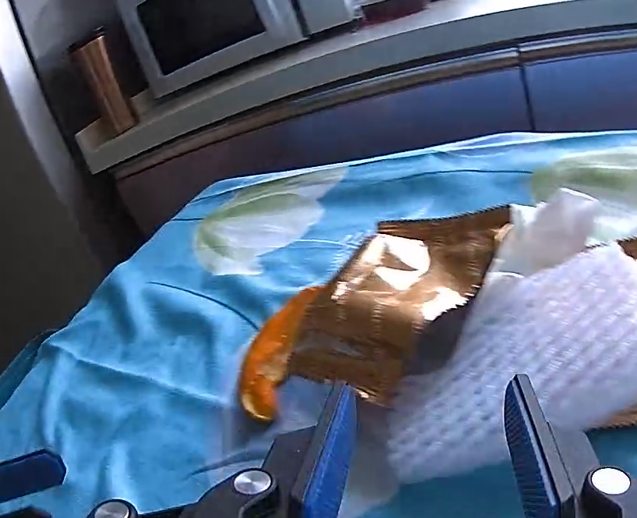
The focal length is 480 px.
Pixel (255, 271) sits 350 millimetres from the camera.
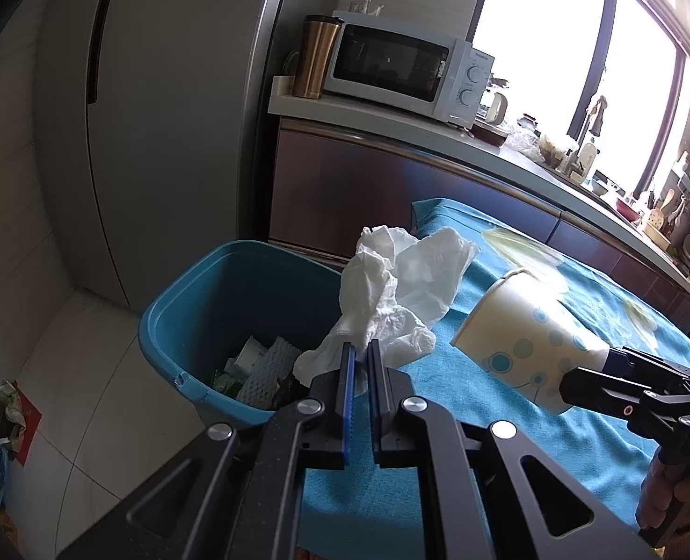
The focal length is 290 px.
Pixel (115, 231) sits 659 millimetres from the camera.
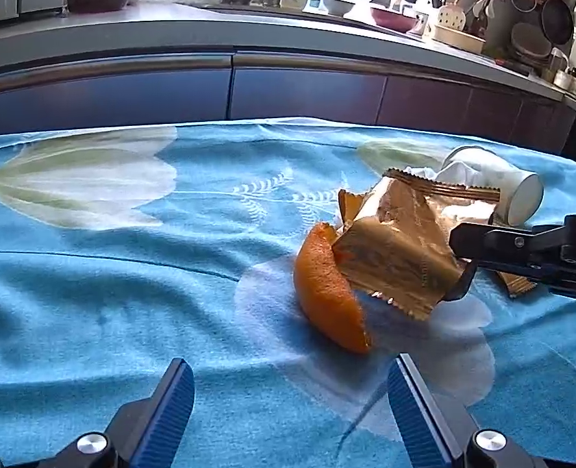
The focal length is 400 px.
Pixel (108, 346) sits 157 millimetres from the camera.
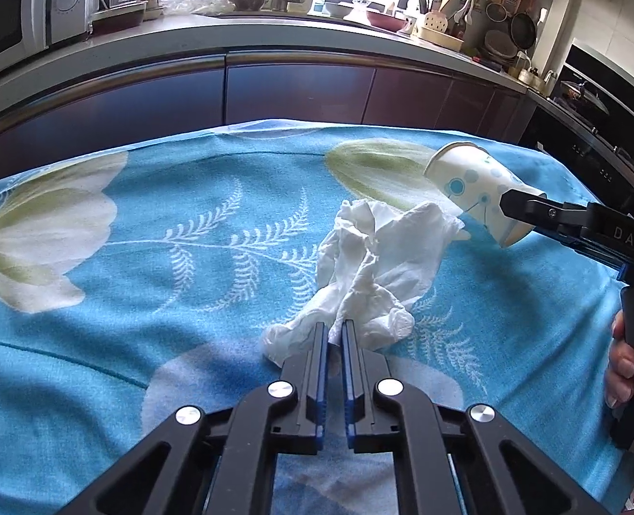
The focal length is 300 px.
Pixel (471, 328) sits 159 millimetres from the camera.
